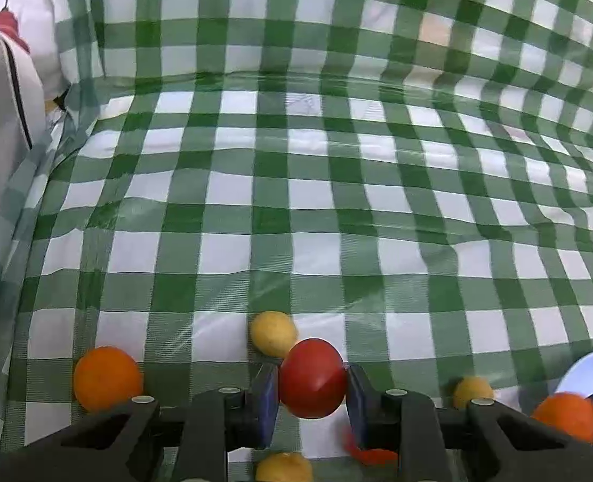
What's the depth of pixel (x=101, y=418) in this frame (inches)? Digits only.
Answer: 3.1
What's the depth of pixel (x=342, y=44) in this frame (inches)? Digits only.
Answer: 13.6
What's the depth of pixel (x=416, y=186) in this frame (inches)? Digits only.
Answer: 12.6
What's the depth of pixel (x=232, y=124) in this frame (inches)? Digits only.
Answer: 13.2
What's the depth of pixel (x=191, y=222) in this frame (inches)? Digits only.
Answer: 10.4
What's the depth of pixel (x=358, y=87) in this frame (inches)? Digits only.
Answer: 14.9
